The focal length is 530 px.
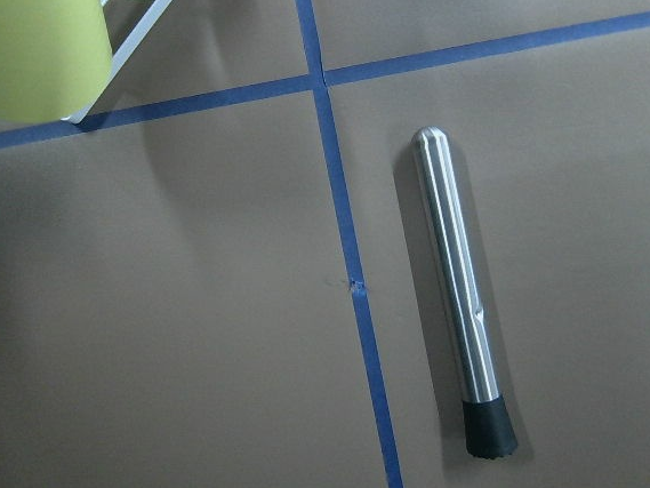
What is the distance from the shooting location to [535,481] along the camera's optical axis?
0.35 meters

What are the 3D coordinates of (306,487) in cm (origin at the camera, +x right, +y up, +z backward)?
(-1.2, -16.0, -35.1)

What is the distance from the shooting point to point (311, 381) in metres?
0.35

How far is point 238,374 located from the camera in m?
0.35

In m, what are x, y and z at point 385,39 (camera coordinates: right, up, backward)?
(0.038, 0.129, -0.333)

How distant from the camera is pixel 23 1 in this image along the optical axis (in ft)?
0.61

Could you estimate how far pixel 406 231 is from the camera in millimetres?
341

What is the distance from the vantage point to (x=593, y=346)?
1.140 feet

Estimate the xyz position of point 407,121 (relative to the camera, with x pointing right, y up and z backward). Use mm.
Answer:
(52, 78, -336)

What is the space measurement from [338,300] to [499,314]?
10.6 cm

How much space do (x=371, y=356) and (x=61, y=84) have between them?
0.23 meters

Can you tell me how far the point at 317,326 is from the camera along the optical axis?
1.130 feet

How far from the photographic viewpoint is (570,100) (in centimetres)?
33.6

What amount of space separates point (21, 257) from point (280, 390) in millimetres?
185

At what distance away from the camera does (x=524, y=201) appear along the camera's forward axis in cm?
34.0

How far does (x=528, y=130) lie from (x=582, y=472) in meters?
0.23

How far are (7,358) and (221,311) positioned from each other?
139 millimetres

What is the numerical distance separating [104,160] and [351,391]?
0.21m
